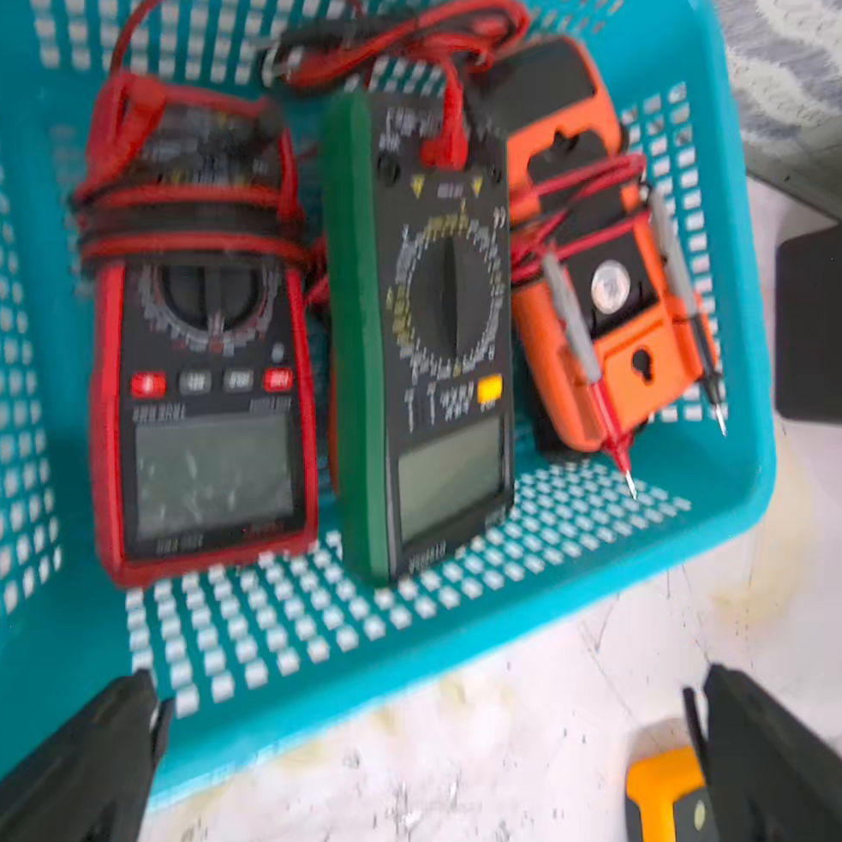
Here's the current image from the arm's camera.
> The green multimeter at (415,221) length?
approx. 16.2 cm
> what is distance between the red-cased multimeter at (186,200) and the green multimeter at (415,221)
approx. 8.0 cm
> Let me know the depth of the red-cased multimeter at (186,200).
approx. 20.2 cm
